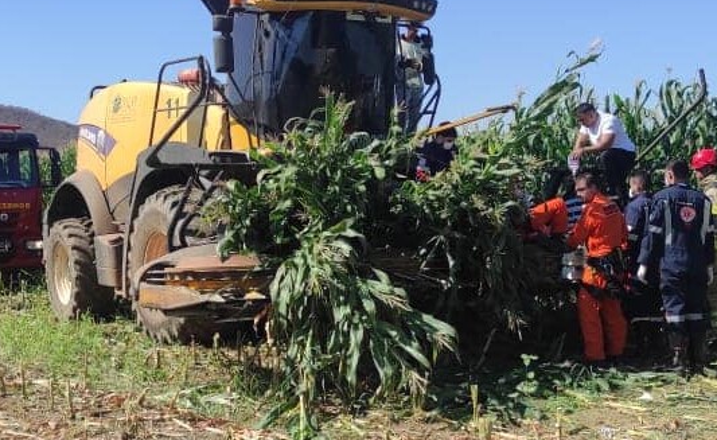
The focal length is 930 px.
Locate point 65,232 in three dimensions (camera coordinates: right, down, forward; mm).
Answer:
(-3164, 130, 9917)

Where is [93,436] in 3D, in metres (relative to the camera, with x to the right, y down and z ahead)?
(-1.61, 1.32, 5.65)

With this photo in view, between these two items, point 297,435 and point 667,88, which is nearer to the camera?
point 297,435

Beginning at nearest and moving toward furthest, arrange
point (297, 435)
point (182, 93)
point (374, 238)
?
point (297, 435), point (374, 238), point (182, 93)

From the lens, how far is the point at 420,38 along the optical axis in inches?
316

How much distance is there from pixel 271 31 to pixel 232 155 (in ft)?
3.65

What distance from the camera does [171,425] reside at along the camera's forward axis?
5820mm

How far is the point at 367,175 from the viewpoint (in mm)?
6212

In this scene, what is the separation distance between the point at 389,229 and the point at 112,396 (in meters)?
2.27

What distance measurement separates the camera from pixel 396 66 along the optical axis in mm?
7962

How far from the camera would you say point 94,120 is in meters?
10.3

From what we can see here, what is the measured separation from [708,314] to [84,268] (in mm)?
6079

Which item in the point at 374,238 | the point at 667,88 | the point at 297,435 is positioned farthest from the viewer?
the point at 667,88

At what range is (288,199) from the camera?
20.2 feet

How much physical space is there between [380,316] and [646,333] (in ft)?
9.89

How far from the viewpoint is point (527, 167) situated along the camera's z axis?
21.7 ft

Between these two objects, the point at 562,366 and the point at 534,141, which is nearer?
the point at 562,366

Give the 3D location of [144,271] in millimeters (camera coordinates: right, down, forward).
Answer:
(-1541, 368, 6647)

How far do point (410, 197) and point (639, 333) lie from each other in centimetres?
288

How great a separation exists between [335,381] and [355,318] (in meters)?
0.51

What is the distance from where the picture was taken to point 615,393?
646cm

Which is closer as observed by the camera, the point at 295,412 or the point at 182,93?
the point at 295,412

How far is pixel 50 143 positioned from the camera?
73537 mm
